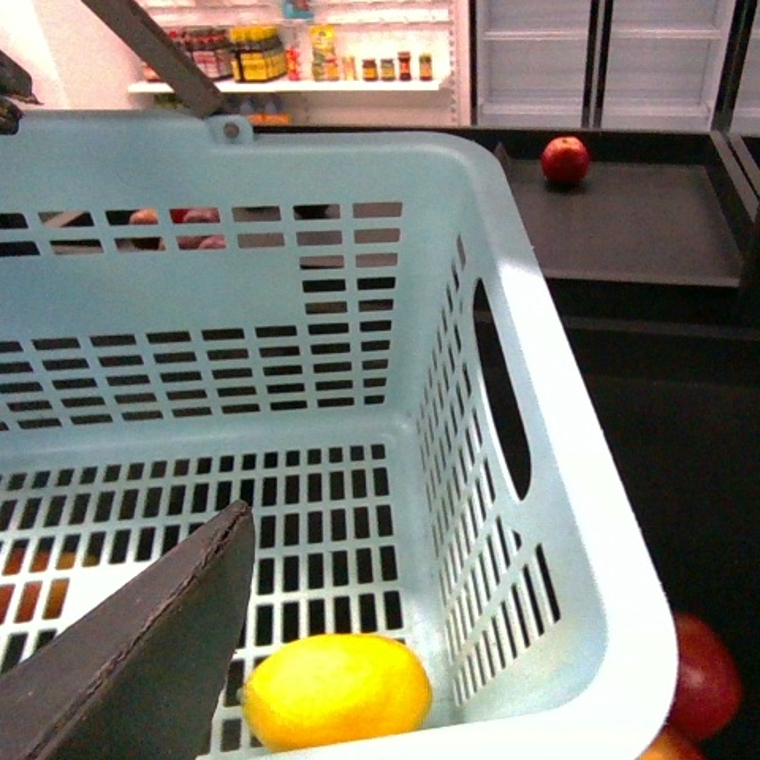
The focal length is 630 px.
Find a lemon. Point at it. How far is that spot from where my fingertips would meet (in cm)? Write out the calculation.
Where the fingertips would meet: at (510, 529), depth ≈ 10.0 cm
Lemon: at (336, 691), depth ≈ 25.7 cm
Forward = object depth - fingertip depth = 25.7 - 10.0 = 15.7 cm
Right of the fingertips ≈ -5.9 cm
Down from the fingertips ≈ 10.2 cm
Straight-line distance = √(forward² + right² + down²) = √(15.7² + (-5.9)² + 10.2²) = 19.6 cm
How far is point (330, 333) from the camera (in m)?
0.363
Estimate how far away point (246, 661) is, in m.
0.310
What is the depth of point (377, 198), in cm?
31.5
